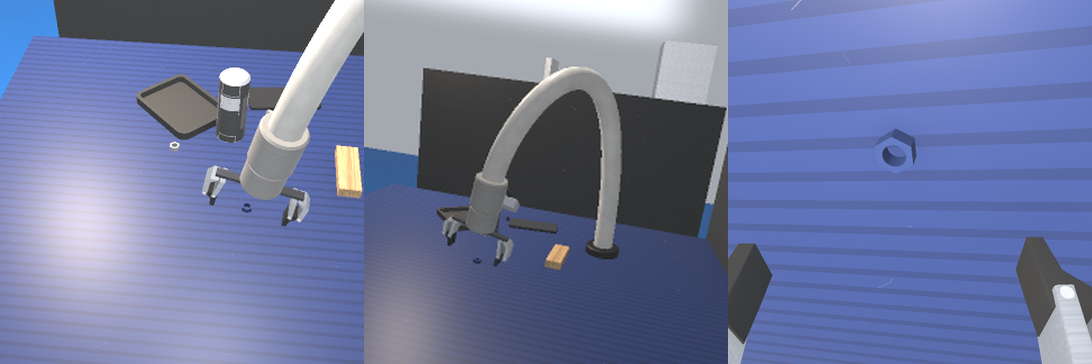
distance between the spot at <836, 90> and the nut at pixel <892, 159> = 4 cm
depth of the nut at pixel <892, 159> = 14 cm
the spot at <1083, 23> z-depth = 10 cm
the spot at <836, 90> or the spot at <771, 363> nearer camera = the spot at <836, 90>
